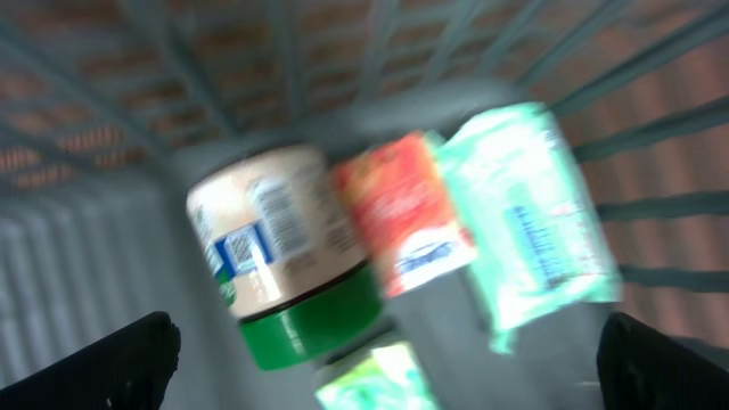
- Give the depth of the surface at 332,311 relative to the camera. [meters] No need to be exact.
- 0.14 m
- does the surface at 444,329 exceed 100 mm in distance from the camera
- yes
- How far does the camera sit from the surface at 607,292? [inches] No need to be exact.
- 8 in
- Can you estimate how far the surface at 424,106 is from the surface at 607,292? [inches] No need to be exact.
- 6 in
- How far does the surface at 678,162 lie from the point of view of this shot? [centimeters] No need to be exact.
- 16 cm
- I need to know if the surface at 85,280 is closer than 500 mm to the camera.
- yes
